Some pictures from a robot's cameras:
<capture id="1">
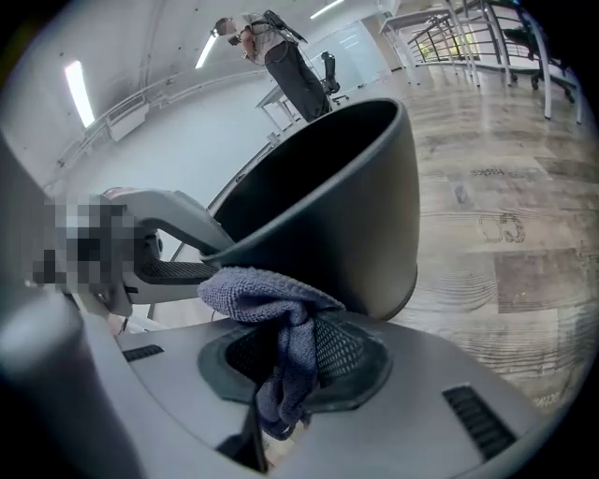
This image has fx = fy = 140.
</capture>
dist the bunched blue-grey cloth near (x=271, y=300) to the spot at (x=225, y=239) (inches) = 2.6
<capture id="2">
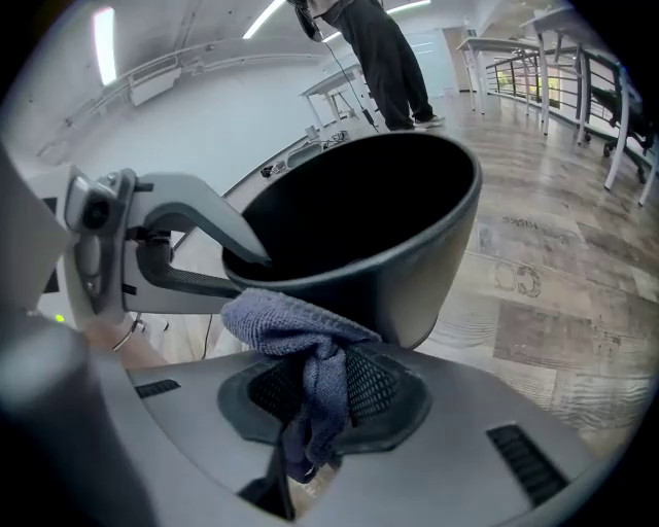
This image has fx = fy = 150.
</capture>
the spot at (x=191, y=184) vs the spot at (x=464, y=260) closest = spot at (x=191, y=184)
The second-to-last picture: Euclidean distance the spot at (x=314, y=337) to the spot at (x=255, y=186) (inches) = 7.4
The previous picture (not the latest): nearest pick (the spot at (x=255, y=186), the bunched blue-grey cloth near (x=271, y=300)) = bunched blue-grey cloth near (x=271, y=300)
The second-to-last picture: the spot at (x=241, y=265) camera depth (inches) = 2.8
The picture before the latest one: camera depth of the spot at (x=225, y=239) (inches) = 4.2
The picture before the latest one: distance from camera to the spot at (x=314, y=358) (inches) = 2.8
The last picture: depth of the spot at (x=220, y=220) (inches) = 3.6
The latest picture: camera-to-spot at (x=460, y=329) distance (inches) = 7.6
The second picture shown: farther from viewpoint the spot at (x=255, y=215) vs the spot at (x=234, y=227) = spot at (x=255, y=215)
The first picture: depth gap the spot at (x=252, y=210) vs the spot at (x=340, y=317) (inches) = 4.8
